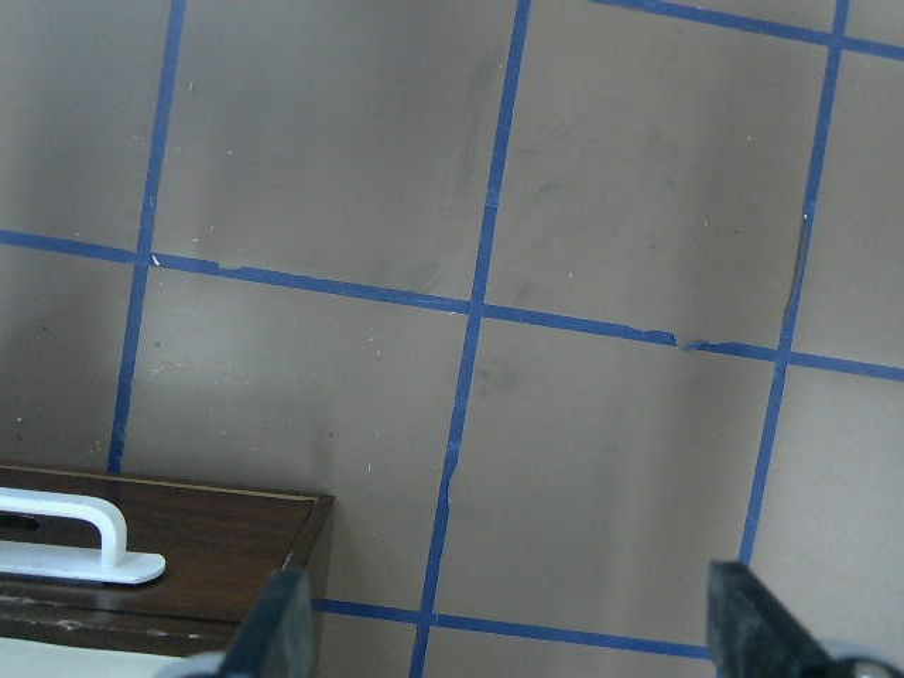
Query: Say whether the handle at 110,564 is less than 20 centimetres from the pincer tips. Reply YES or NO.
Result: NO.
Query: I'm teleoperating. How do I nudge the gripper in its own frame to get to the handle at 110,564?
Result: Left by 20.2 centimetres, down by 8.4 centimetres, forward by 18.7 centimetres.
